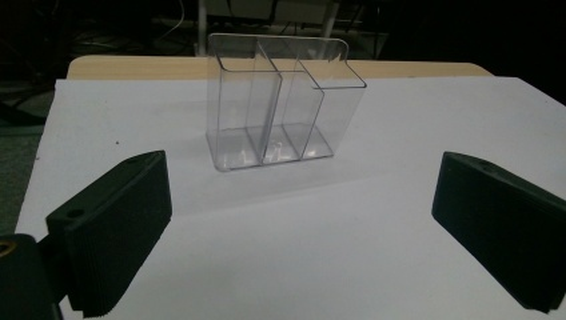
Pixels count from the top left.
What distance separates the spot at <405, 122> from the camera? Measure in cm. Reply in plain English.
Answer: The distance from the camera to the spot at <405, 122> is 38.7 centimeters.
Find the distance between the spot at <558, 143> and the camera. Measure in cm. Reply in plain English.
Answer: Seen from the camera, the spot at <558, 143> lies at a depth of 43.1 centimeters.
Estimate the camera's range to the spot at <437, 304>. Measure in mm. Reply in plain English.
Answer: Seen from the camera, the spot at <437, 304> lies at a depth of 216 millimeters.
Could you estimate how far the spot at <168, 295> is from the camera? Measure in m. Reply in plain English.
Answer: The spot at <168, 295> appears at a camera distance of 0.184 meters.
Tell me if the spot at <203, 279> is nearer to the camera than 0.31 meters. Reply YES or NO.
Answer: YES
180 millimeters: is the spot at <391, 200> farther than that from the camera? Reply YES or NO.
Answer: YES
